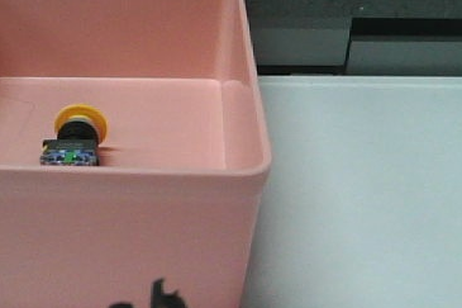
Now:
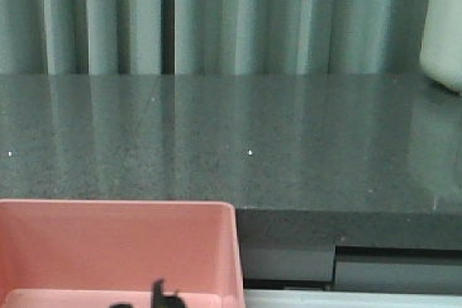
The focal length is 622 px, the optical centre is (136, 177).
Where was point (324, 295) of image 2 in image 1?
[337, 79]
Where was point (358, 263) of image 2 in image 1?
[376, 42]
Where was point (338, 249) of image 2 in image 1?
[355, 23]
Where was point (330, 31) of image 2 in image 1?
out of view
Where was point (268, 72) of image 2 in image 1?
out of view
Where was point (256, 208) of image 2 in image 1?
out of view
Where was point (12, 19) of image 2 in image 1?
out of view
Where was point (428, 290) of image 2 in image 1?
[451, 72]
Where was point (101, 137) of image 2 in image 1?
out of view
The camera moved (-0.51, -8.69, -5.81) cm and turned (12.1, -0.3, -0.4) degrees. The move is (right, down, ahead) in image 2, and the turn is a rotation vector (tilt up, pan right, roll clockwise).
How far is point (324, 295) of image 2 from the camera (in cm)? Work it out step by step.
In image 1: (337, 79)
Lens distortion: small
Without the rotation = (337, 79) rotated by (-12.1, 0.3, 0.4) degrees = (339, 213)
Disparity in y = 213 − 295 = -82 px
Pixels from centre = 213 − 177 = 36 px
Depth = (focal length × move down − pixels from centre × move ahead) ÷ disparity = (622 × (-8.69) − 36 × (-5.81)) ÷ (-82) = (-5405.18 − (-209.16)) ÷ (-82) = -5196.02 ÷ (-82) = 63.4 cm
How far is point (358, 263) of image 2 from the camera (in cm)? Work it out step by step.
In image 1: (376, 42)
Lens distortion: small
Without the rotation = (376, 42) rotated by (-12.1, 0.3, 0.4) degrees = (375, 177)
Disparity in y = 177 − 263 = -86 px
Pixels from centre = 177 − 177 = 0 px
Depth = (focal length × move down − pixels from centre × move ahead) ÷ disparity = (622 × (-8.69) − 0 × (-5.81)) ÷ (-86) = (-5405.18 − 0) ÷ (-86) = -5405.18 ÷ (-86) = 62.9 cm
